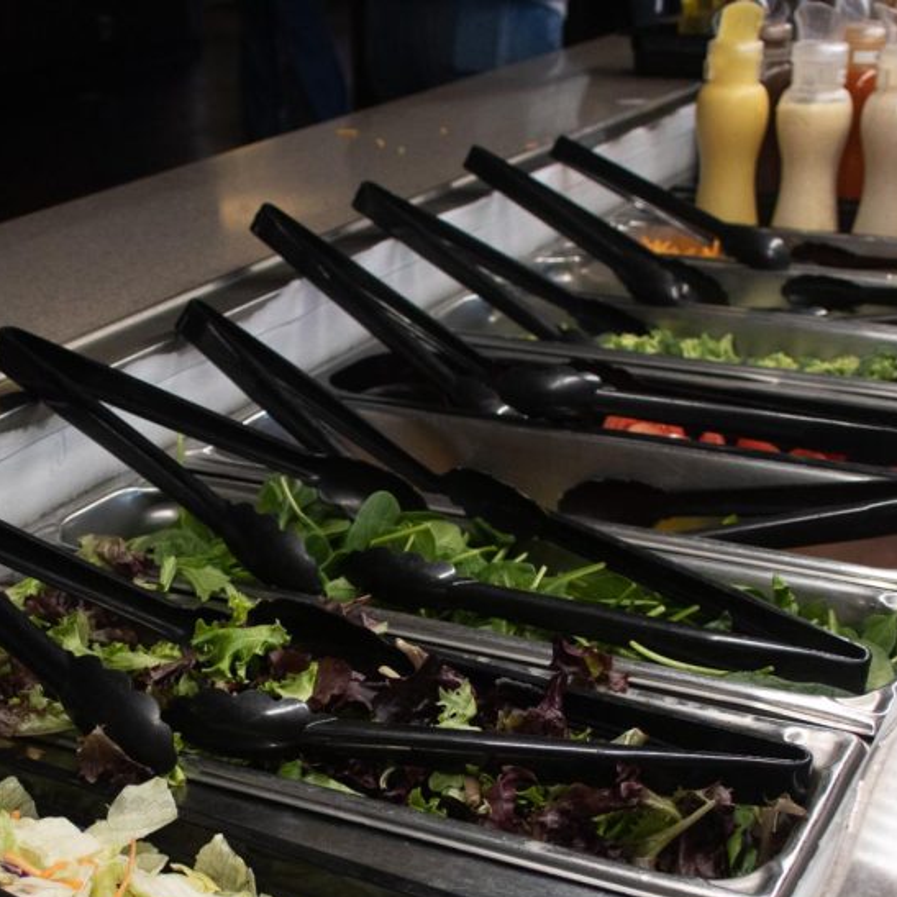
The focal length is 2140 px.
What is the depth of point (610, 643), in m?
1.282
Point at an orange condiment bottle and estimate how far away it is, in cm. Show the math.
Position in the image: (858, 95)
Endpoints: (846, 199), (868, 22)
Size in the image = √((868 − 846)² + (199 − 22)²) = 178 px
Real size ≈ 17.8 cm
Depth = focal length × real size / size in the image = 2140 × 17.8 / 178 = 214.0 cm
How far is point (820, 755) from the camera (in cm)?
118.1
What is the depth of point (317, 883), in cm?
113.4
